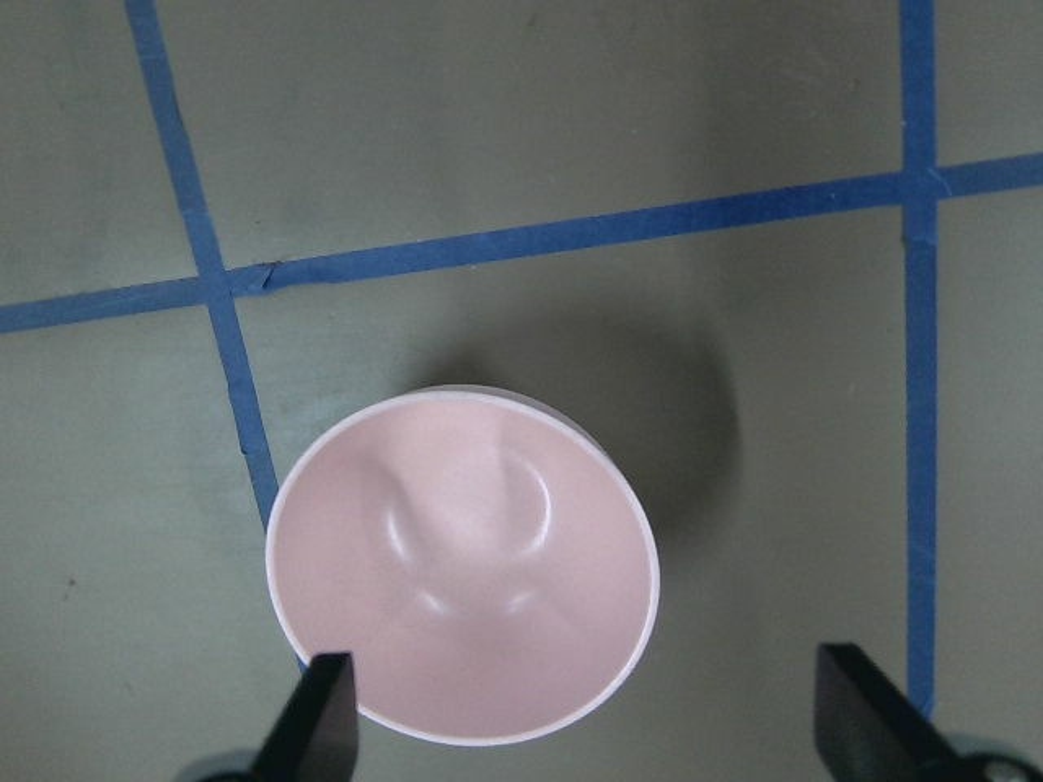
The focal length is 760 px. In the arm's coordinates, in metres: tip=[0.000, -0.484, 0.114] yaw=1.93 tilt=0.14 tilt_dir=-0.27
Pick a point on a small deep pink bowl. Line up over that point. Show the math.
Small deep pink bowl: at (462, 541)
Where the gripper would land: (586, 507)
Error right in the picture ~ -0.045 m
Error up in the picture ~ -0.021 m
Picture right, in the arm's axes = (cos(yaw), sin(yaw)) = (cos(1.93), sin(1.93)) = (-0.352, 0.936)
Picture up, in the arm's axes = (-sin(yaw), cos(yaw)) = (-0.936, -0.352)
Move = error right * picture right + error up * picture up = -0.045 * (-0.352, 0.936) + (-0.021) * (-0.936, -0.352) = (0.035, -0.035) m
Target = tip + move = (0.000, -0.484) + (0.035, -0.035) = (0.035, -0.519) m
Distance to move = sqrt(0.035**2 + (-0.035)**2) = 0.049 m
Lined up to begin with (within 0.02 m)? 0.049 >= 0.02, so no
